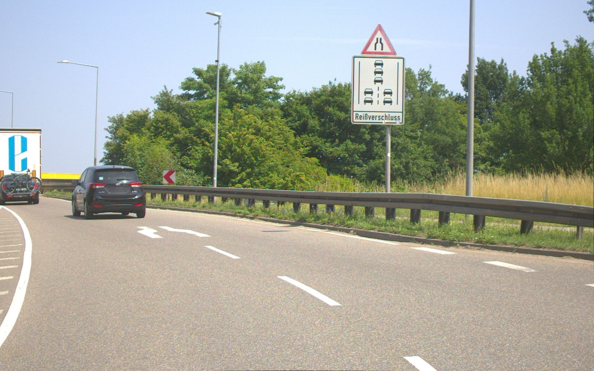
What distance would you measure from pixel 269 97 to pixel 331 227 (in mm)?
47683

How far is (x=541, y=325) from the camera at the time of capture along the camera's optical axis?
958 cm

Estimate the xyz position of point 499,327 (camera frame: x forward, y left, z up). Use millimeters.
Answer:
(9502, -1837, -1300)

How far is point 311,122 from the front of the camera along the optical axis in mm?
68380

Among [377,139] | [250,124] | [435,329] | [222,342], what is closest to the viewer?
[222,342]

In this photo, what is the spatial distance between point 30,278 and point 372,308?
215 inches

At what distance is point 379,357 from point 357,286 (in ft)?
14.6

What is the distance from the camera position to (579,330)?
9323 millimetres

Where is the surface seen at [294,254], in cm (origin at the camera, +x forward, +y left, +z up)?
(1690, 1, -116)

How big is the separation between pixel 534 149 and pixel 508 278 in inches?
2395

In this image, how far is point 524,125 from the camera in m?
68.9

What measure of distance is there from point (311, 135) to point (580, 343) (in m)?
58.1

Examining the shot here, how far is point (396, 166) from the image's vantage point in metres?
66.0

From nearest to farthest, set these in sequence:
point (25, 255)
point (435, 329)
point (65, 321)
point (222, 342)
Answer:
point (222, 342)
point (435, 329)
point (65, 321)
point (25, 255)

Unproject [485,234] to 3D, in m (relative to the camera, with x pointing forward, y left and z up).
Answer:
(17.60, -3.17, -0.87)

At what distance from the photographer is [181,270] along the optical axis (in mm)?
14881

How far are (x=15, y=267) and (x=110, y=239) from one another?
5620 millimetres

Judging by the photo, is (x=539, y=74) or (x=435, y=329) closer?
(x=435, y=329)

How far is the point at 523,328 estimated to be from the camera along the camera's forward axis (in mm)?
9475

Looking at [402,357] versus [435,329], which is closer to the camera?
[402,357]

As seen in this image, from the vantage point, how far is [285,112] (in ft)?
224

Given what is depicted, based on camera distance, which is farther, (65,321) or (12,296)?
(12,296)

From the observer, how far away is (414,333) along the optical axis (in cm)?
932
